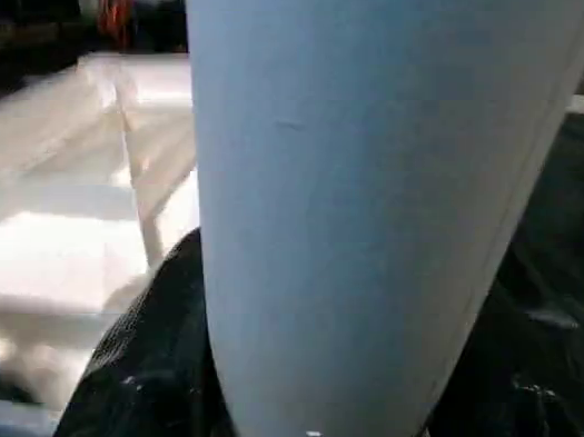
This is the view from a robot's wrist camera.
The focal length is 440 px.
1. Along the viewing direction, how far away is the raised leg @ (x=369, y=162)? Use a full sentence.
The depth of the raised leg @ (x=369, y=162) is 4.6cm.
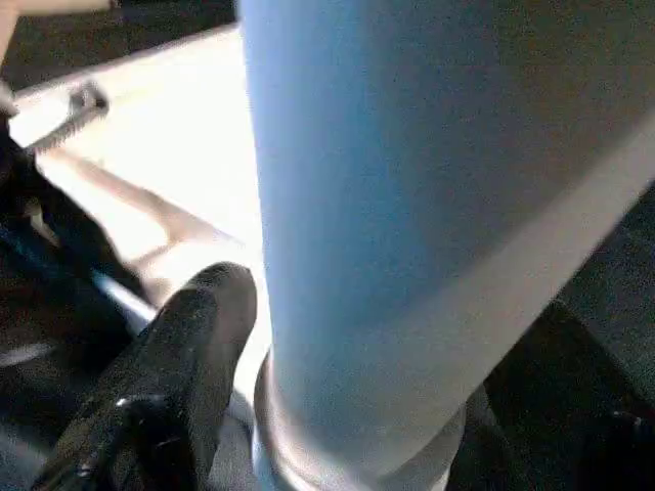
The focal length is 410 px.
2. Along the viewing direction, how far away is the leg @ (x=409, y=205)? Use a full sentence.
The depth of the leg @ (x=409, y=205) is 4.8cm.
